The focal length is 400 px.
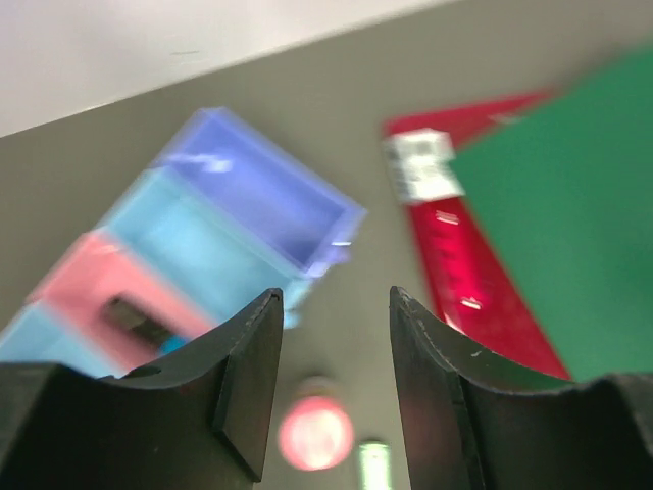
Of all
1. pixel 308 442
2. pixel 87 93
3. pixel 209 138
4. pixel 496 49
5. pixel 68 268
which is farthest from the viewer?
pixel 496 49

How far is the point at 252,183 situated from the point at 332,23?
20.5cm

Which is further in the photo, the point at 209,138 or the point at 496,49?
the point at 496,49

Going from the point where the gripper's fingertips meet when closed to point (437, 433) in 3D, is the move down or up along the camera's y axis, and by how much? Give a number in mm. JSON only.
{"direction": "down", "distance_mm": 18}

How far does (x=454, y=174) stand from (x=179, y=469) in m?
0.391

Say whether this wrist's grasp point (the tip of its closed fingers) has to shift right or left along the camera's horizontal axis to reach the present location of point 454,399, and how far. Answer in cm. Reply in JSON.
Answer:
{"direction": "right", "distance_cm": 2.0}

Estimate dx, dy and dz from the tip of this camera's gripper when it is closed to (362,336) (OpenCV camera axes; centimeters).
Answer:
(3.0, 7.1, 24.7)

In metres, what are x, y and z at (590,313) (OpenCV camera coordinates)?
(0.248, 0.065, 0.378)

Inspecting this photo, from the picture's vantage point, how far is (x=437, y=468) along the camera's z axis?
3.12 inches

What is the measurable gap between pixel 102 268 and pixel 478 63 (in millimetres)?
453

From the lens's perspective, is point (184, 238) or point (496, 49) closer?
point (184, 238)

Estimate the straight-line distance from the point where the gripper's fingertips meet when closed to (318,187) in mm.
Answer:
216

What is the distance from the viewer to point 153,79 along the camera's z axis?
43.2cm

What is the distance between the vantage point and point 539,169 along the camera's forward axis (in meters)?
0.394

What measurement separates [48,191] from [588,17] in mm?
638

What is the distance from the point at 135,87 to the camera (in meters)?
0.434

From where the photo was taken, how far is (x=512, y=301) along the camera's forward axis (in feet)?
1.285

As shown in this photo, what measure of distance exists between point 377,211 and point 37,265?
35.3 cm

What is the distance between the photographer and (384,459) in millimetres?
365

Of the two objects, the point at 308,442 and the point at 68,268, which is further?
the point at 68,268

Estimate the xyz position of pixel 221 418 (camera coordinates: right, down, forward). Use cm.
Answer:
(-2.1, 3.2, 7.5)

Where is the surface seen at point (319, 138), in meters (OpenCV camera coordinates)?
(-0.013, -0.116, 0.430)

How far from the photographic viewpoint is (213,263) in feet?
1.314

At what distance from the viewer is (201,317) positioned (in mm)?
391

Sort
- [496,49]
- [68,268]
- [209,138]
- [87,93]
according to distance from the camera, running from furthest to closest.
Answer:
[496,49]
[87,93]
[209,138]
[68,268]

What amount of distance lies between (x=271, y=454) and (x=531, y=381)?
1.205 feet

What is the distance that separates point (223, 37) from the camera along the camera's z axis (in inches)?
16.27
